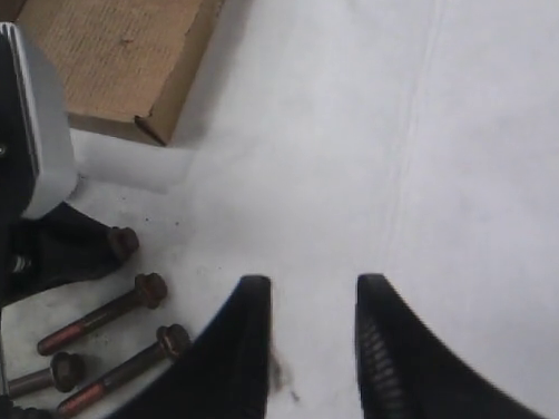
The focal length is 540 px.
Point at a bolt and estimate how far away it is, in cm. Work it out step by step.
Pixel: (173, 338)
Endpoints: (69, 418), (185, 330)
Span in the image = sqrt((185 - 69)^2 + (418 - 330)^2) = 146 px
Physical span ≈ 7.4 cm
Distance from the camera = focal length * physical span / span in the image = 540 * 7.4 / 146 = 27.4 cm
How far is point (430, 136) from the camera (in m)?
0.320
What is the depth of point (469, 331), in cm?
27.8
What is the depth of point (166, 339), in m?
0.284
